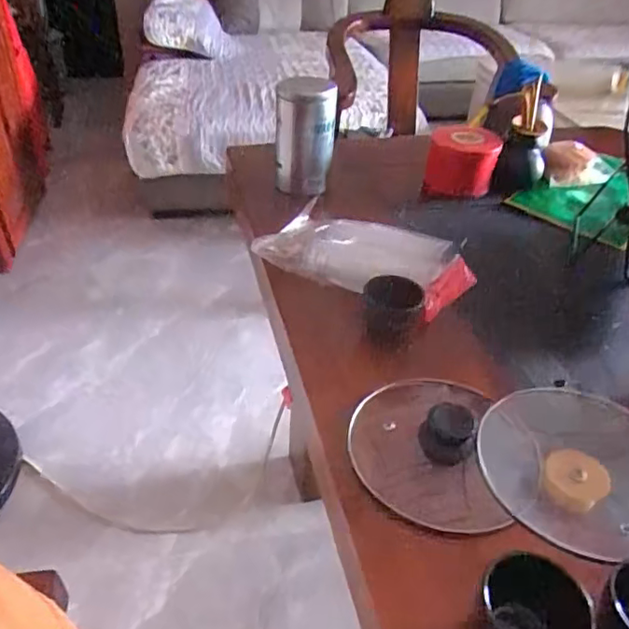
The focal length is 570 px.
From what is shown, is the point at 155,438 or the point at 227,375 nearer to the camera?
the point at 155,438

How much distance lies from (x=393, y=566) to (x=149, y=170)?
6.596ft

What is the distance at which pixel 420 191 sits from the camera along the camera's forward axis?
0.947 metres

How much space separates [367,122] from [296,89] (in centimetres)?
154.2

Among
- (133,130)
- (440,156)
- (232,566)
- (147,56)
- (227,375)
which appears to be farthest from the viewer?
(147,56)

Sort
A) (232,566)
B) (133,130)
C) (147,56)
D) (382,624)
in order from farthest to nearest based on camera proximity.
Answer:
(147,56) → (133,130) → (232,566) → (382,624)

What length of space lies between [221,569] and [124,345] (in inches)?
32.68

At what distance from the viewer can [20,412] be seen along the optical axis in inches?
55.83

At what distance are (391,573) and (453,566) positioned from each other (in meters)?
0.046

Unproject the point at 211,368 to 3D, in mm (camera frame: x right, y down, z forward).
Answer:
(-290, 151, 1588)

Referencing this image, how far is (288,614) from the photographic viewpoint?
1.043m

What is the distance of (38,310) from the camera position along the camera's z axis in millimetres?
1927

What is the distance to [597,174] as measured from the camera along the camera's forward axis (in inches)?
37.80

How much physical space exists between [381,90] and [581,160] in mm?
1752

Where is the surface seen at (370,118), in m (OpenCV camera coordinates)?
(0.219, -0.777, 2.275)

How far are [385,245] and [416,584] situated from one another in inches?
14.63

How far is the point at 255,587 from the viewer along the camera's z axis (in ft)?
3.546

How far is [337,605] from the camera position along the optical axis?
1.039 meters

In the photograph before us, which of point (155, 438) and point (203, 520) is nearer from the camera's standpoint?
point (203, 520)

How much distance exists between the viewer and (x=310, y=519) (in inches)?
46.99

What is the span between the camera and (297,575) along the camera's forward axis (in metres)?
1.093

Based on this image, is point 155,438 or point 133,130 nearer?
point 155,438

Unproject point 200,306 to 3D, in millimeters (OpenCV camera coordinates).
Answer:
(-376, -26, 1853)
